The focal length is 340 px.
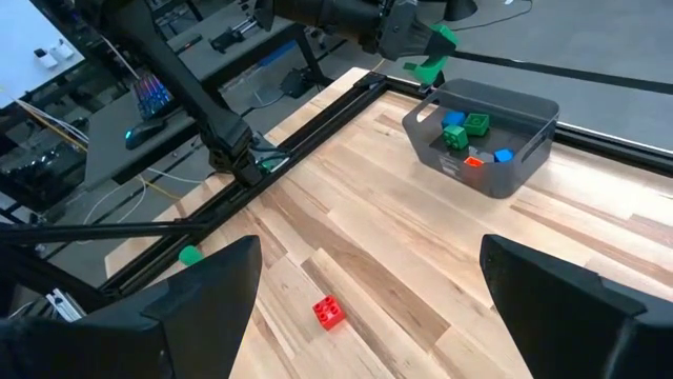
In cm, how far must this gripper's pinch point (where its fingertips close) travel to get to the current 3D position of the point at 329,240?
46.1

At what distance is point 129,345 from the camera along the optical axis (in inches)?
1.99

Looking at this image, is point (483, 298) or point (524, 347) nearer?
point (524, 347)

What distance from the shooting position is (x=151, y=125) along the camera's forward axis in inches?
38.65

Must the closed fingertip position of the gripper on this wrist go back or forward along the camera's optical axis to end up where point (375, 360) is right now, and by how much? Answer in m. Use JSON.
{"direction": "forward", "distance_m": 0.300}

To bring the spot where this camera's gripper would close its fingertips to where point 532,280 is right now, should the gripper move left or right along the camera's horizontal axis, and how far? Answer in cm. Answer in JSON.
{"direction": "right", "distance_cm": 3.5}

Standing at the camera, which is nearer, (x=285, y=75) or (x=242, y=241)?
(x=242, y=241)

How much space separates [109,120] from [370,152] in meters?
1.109

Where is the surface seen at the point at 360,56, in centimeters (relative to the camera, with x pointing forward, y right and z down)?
(312.4, 14.9, -122.2)

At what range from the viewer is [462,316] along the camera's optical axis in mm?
407

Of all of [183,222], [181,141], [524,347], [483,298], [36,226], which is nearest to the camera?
[524,347]

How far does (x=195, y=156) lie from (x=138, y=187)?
0.566 m

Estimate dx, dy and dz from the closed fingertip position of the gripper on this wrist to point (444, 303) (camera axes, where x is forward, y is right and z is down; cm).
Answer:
(31.5, 11.4, 12.3)

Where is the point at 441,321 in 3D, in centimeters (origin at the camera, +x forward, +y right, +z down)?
(41.2, 11.8, 15.9)

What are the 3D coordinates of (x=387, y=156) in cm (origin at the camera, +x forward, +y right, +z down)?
(65.0, 8.3, -6.3)

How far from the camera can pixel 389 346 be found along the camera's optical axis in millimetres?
415

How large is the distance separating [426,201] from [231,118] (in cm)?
37.3

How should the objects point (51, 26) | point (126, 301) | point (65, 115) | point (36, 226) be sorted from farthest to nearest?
point (65, 115)
point (51, 26)
point (36, 226)
point (126, 301)

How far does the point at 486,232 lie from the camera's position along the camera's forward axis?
1.536 ft

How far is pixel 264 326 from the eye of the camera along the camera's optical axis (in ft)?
1.636

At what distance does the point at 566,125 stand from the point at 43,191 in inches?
159.64

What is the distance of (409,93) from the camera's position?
2.456ft

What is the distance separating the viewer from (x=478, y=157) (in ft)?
1.814

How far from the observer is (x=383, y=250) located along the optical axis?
512 millimetres

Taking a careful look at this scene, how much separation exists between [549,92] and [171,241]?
198.5 centimetres

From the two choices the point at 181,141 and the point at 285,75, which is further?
the point at 285,75

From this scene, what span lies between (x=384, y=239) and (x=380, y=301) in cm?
10.0
